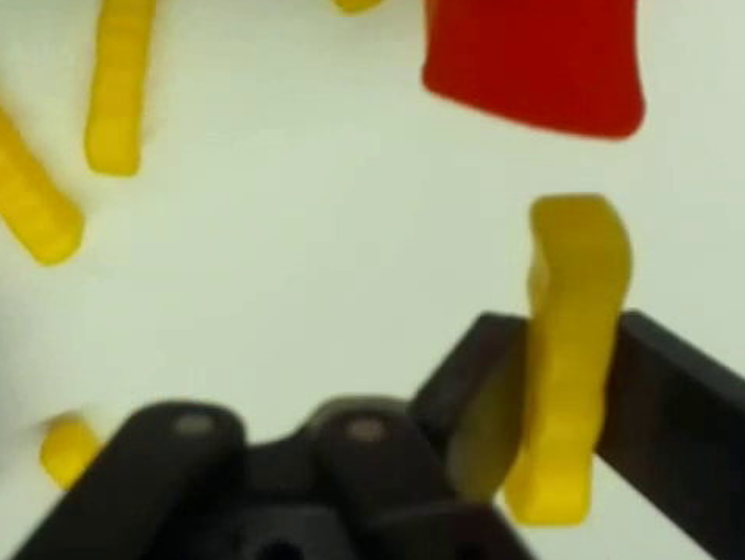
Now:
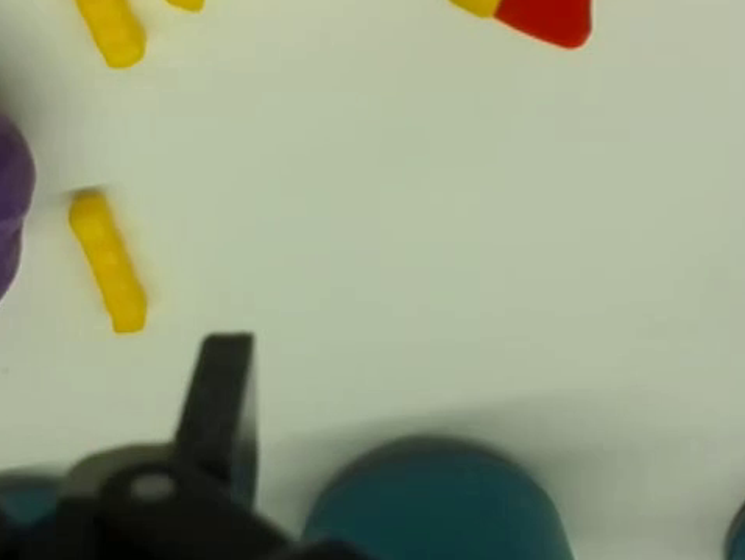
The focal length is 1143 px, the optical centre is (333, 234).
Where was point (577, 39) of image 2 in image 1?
[630, 125]
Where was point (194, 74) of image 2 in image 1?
[159, 249]
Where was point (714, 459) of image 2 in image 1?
out of view
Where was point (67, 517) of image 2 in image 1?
on the gripper
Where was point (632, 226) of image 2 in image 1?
out of view
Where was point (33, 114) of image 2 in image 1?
out of view
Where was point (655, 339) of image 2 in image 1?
out of view
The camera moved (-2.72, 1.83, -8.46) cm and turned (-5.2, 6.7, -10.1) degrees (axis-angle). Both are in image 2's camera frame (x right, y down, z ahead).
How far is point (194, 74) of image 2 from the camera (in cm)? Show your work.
Match in image 1: (159, 249)
Lens distortion: small
Corrected for the turn = (159, 249) rotated by (5.2, -6.7, 10.1) degrees = (28, 101)
Disparity in x = 28 - 194 = -166 px
Pixels from centre = 28 - 333 = -305 px
Depth = (focal length · move right - pixels from centre · move ahead) / disparity = (1143 · (-2.72) - (-305) · (-8.46)) / (-166) = (-3108.96 - 2580.3) / (-166) = -5689.26 / (-166) = 34.3 cm
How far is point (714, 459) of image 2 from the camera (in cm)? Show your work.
Match in image 1: out of view, so can't triangulate
Depth by eye ≈ 46.8 cm
